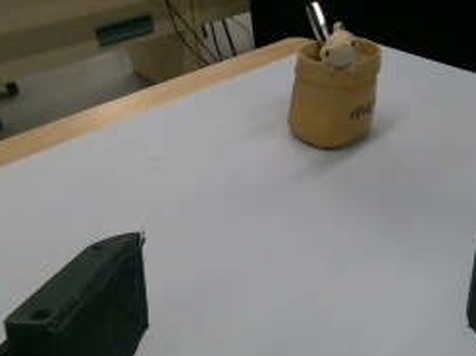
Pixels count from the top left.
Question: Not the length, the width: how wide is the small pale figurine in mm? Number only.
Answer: 26

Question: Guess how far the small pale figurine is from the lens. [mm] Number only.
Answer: 326

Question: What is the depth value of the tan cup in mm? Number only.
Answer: 356

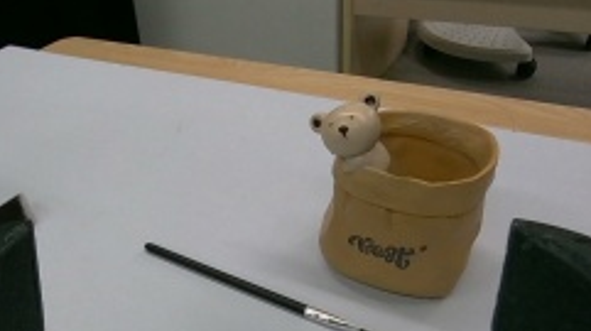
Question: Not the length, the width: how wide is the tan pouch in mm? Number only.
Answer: 73

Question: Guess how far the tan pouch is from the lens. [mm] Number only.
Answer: 250

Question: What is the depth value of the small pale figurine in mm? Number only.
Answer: 244

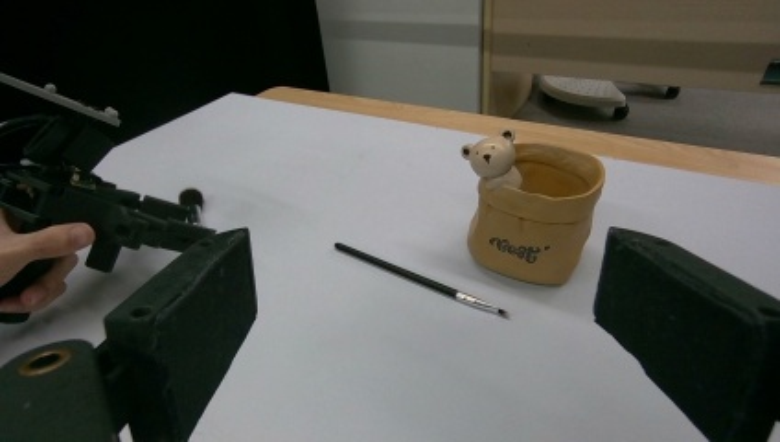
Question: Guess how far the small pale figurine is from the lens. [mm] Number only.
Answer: 240

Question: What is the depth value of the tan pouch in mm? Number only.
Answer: 248

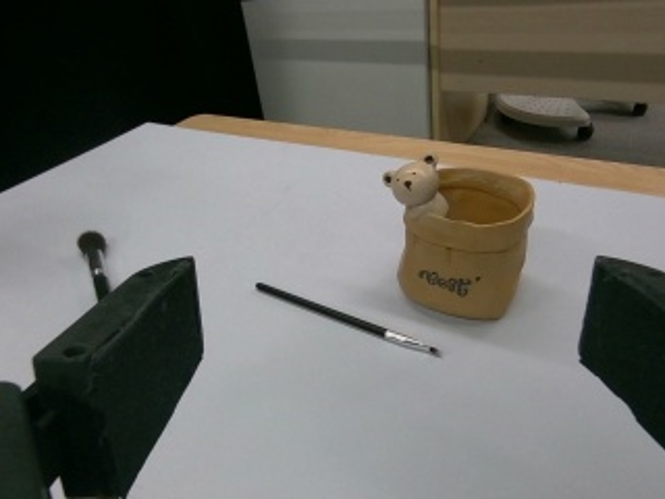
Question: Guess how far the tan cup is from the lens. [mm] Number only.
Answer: 264

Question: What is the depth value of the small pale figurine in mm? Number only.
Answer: 254

